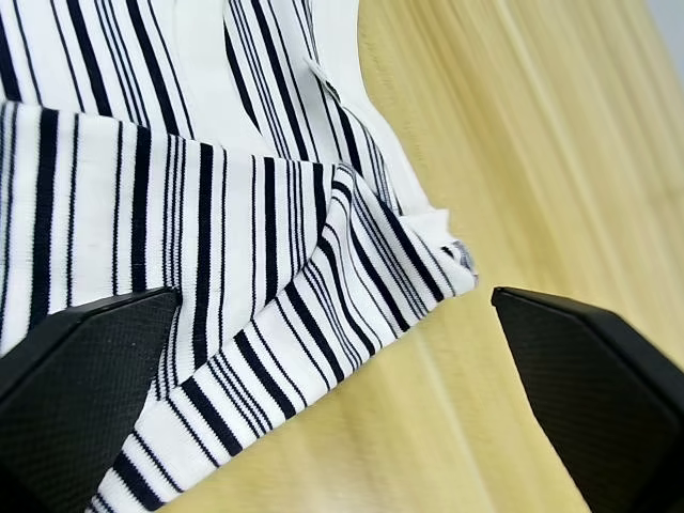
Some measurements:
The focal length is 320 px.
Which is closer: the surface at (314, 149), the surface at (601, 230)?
the surface at (314, 149)
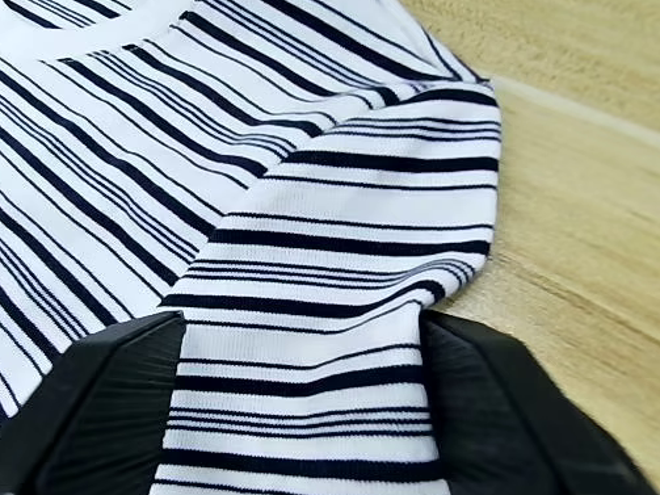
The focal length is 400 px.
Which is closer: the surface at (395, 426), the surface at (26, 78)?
the surface at (395, 426)
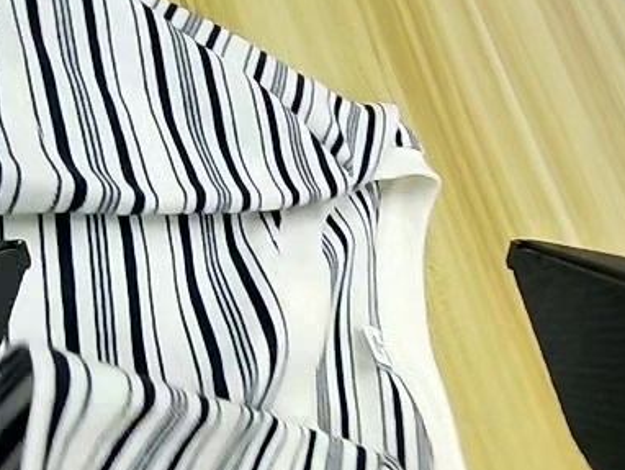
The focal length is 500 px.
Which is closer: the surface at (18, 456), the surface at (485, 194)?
the surface at (18, 456)
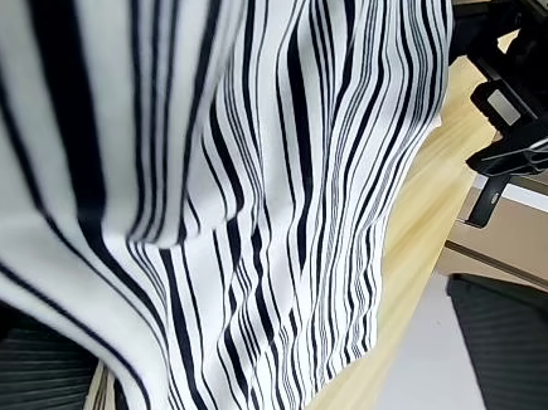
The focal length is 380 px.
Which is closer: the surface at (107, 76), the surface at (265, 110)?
the surface at (107, 76)
